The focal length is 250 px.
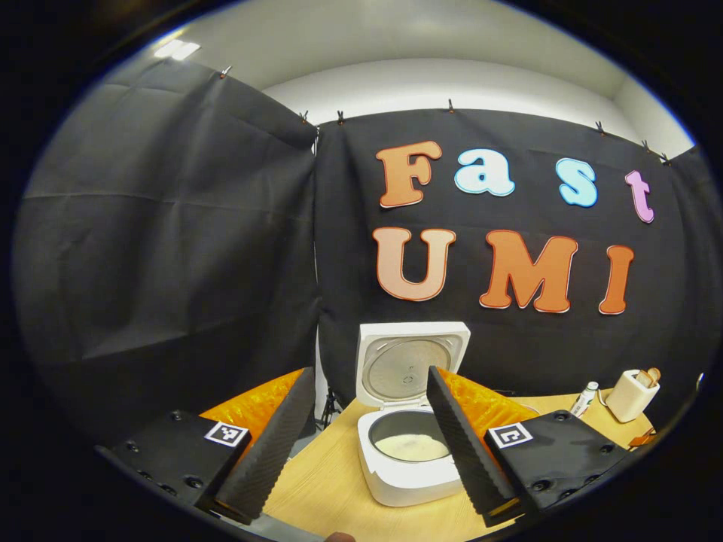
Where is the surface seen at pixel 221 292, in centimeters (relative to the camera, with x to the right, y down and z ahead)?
(-42.0, 7.2, 63.5)

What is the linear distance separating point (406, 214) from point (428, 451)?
0.889 meters

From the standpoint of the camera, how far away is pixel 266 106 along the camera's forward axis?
0.730 m

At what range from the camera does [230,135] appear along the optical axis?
0.624 meters

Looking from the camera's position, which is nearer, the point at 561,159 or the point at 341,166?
the point at 561,159

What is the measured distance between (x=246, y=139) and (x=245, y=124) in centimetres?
8.0

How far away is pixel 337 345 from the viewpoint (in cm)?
104.3

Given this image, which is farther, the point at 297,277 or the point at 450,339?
the point at 297,277

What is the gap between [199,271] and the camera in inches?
22.40

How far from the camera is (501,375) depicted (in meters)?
0.725

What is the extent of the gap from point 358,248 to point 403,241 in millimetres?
207

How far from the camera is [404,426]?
0.443 metres

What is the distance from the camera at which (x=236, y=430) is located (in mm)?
64

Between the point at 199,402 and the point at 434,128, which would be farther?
the point at 434,128

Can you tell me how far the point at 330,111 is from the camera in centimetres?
106.0

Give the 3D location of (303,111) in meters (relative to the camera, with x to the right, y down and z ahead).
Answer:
(-0.359, -1.066, 1.099)

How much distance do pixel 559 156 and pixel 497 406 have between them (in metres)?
1.075

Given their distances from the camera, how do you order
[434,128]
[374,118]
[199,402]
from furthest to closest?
[374,118] > [434,128] > [199,402]

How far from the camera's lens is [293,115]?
87.8 cm

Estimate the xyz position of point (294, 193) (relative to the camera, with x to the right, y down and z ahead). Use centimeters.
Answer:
(-28.6, -37.5, 94.9)

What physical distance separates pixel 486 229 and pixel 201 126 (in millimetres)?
1064

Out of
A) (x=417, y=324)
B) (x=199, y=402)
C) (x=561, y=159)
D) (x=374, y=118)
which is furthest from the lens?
(x=374, y=118)

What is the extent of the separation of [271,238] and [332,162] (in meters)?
0.537
